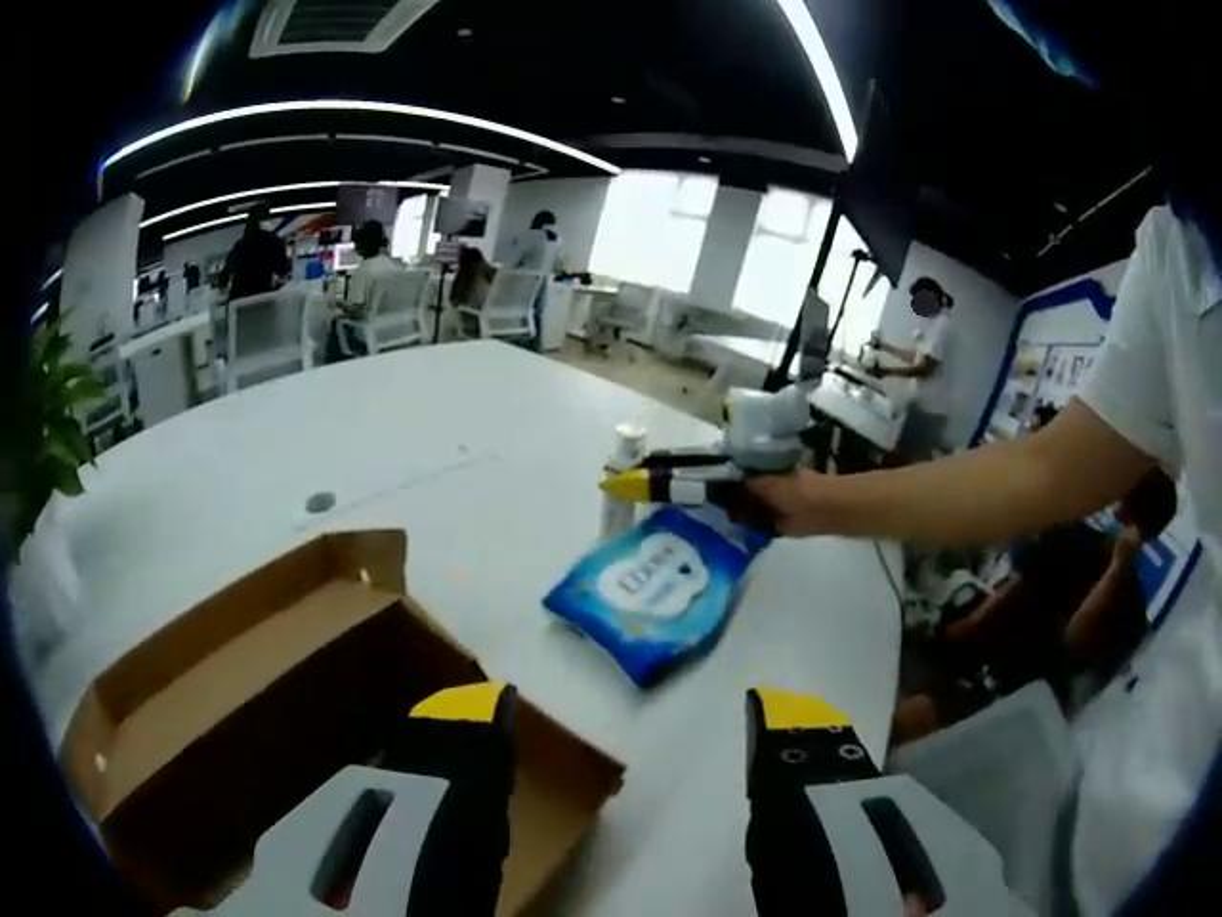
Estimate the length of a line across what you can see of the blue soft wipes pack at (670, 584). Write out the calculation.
Actual size ≈ 12.3 cm
Opposite edges: (616, 539), (722, 627)
Size in the image = √((722 − 616)² + (627 − 539)²) = 138 px
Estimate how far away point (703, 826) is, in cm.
19.8
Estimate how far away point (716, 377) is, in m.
2.182
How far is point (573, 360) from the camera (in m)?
3.963
